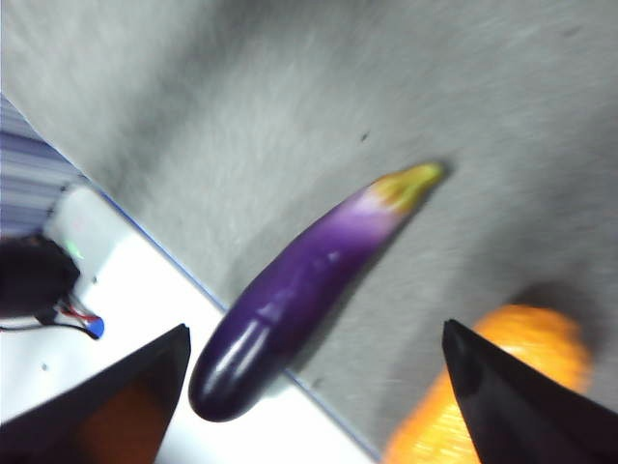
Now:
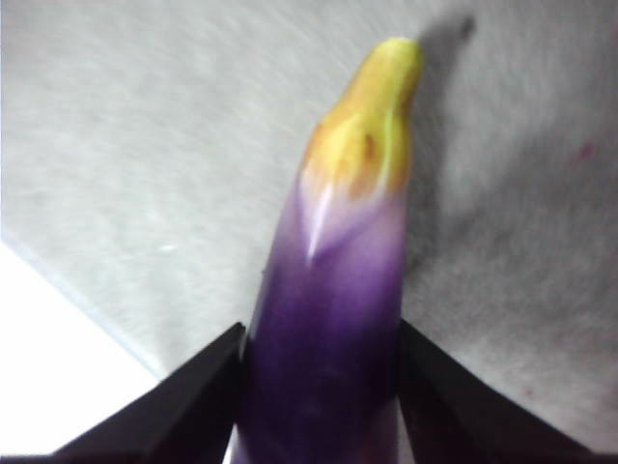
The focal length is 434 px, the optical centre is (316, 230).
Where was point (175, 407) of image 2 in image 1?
on the gripper
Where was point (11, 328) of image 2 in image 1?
[152, 295]
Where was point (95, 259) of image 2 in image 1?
[202, 251]
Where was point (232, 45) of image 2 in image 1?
[271, 149]
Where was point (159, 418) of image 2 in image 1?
on the gripper
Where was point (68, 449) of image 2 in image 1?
on the gripper
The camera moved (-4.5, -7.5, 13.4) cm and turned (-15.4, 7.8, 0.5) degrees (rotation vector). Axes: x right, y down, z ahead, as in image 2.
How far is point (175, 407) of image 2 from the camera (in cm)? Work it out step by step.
Same point in image 1: it moves with the camera, so can't triangulate
Depth by eye ≈ 7.9 cm
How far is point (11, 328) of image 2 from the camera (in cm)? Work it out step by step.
Same point in image 1: (152, 295)
Lens distortion: small
Without the rotation = (152, 295) rotated by (15.4, -7.8, -0.5) degrees = (81, 180)
Parallax in y = 180 − 328 = -148 px
Pixels from centre = 180 − 230 = -50 px
Depth = (focal length × move down − pixels from centre × move ahead) ÷ parallax = (434 × (-7.5) − (-50) × 13.4) ÷ (-148) = (-3255 − (-670)) ÷ (-148) = -2585 ÷ (-148) = 17.5 cm
